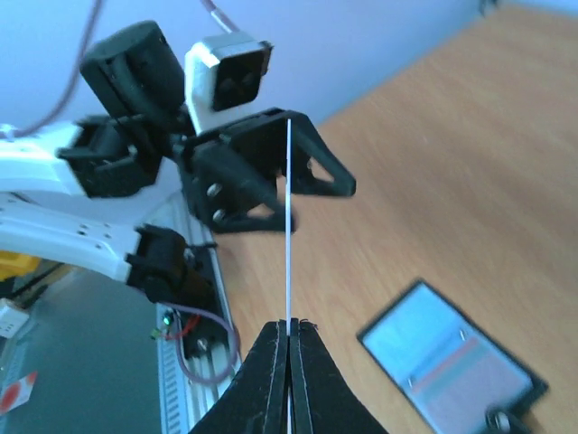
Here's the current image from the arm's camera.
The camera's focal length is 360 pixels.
<question>Does pixel (172, 384) appear deeper in the image than pixel (567, 320)?</question>
<answer>Yes.</answer>
<question>depth from camera for pixel (414, 265)
(Unit: inches)</question>
<answer>About 17.3 inches.</answer>
<question>For this image, is pixel (38, 154) less than 8 inches away from the camera?</question>
<answer>No.</answer>
<question>If I'm looking through this camera, how far away is pixel (33, 67) (inches)?</question>
<answer>About 22.4 inches.</answer>
